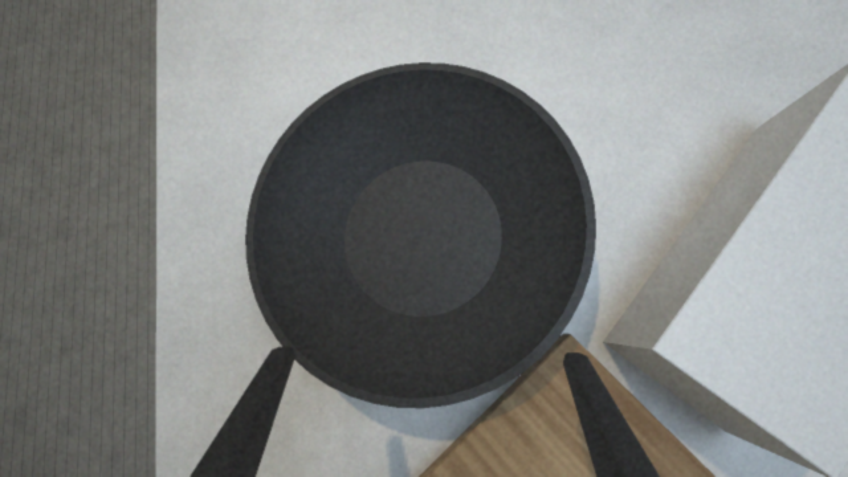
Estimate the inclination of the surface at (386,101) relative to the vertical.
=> 43°.
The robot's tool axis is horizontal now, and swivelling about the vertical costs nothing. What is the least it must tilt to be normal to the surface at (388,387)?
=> 34°.
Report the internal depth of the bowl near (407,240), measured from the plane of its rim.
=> 2.5 cm.
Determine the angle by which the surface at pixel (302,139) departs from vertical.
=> 35°.
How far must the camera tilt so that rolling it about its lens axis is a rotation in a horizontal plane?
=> 14°.
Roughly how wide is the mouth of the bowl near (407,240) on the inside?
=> 11.5 cm.
